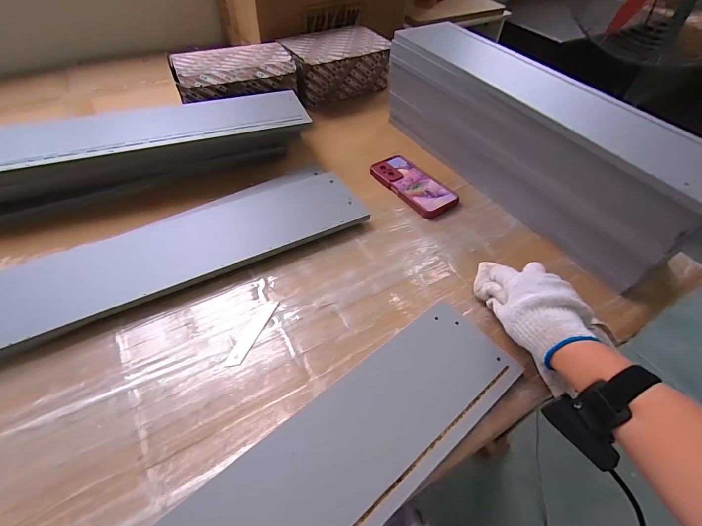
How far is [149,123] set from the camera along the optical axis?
2.435ft

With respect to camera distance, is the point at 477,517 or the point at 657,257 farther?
the point at 477,517

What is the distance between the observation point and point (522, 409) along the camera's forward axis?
410 millimetres

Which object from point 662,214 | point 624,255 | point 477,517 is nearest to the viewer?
point 662,214

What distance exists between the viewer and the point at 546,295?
39.6 centimetres

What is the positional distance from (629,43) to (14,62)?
1.934m

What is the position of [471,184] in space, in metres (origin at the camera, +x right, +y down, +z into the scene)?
(0.227, -0.149, 0.683)

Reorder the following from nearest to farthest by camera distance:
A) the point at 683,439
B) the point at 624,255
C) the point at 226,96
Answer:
the point at 683,439, the point at 624,255, the point at 226,96

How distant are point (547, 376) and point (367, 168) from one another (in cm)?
46.3

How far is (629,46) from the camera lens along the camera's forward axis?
47.51 inches

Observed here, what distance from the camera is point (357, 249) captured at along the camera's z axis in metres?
0.557

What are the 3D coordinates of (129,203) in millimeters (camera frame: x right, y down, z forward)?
(-452, -121, 740)

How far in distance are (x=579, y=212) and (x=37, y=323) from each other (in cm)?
77.8

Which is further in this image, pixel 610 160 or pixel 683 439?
pixel 610 160

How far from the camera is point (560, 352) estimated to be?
361 mm

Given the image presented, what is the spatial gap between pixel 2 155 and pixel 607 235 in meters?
0.938

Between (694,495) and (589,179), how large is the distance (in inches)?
14.35

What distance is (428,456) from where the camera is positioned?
36.3cm

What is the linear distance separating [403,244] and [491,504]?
87.4 centimetres

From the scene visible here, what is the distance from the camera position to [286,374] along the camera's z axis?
420 millimetres

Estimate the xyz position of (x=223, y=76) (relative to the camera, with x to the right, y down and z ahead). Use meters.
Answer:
(-0.247, -0.362, 0.701)

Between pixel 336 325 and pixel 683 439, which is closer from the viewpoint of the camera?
pixel 683 439

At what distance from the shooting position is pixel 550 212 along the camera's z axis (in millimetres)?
564
